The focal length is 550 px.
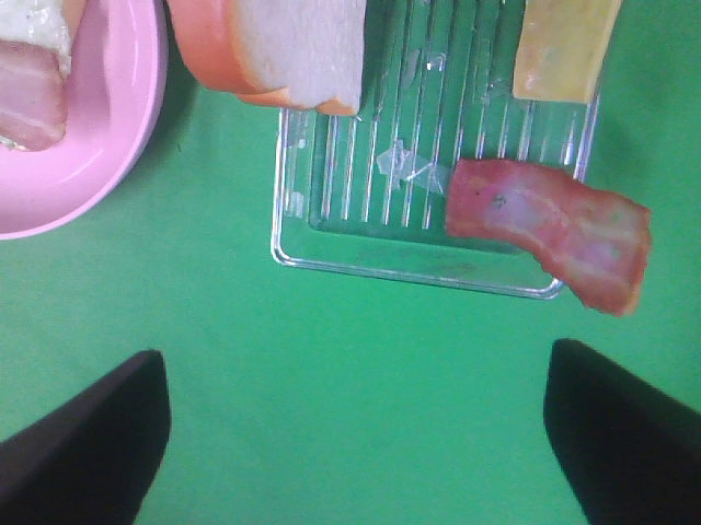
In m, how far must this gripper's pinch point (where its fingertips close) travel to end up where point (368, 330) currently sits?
0.197

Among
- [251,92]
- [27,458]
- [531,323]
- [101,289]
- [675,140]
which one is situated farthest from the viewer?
[101,289]

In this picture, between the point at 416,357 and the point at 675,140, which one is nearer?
the point at 675,140

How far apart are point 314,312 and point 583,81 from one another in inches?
7.16

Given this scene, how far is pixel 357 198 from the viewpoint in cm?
29.7

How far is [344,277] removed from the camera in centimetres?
31.1

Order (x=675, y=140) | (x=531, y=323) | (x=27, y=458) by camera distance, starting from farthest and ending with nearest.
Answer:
(x=531, y=323) > (x=675, y=140) > (x=27, y=458)

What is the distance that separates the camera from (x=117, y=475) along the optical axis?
0.317 ft

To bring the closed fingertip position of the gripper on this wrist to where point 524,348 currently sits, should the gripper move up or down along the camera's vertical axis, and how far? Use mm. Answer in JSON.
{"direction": "down", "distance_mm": 27}

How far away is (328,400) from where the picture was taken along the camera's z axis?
0.330 meters

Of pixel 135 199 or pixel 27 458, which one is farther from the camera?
pixel 135 199

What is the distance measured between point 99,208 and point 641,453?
304 mm

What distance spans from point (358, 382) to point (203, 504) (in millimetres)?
138

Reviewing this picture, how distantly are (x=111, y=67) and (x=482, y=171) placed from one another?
0.202m

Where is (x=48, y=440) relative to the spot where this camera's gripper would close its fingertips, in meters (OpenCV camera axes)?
(-0.045, -0.002, -0.039)

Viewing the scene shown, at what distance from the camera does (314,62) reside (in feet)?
0.681

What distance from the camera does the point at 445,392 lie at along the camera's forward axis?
0.319 metres

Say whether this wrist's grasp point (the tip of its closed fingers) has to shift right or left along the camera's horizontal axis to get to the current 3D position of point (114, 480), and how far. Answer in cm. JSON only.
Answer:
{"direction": "left", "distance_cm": 4.1}

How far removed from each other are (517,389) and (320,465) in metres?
0.129

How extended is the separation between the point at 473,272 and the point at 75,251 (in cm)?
23.2

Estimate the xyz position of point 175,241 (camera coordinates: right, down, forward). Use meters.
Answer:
(-0.101, -0.001, 0.317)

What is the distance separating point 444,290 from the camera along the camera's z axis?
30.5cm

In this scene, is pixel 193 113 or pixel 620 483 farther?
pixel 193 113

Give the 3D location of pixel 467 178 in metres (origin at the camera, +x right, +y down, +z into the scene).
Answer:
(0.059, -0.033, 0.279)

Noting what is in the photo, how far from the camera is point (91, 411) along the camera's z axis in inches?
3.54

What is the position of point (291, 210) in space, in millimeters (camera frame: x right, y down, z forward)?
(-33, -18, 304)

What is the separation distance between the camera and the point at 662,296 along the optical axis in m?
0.292
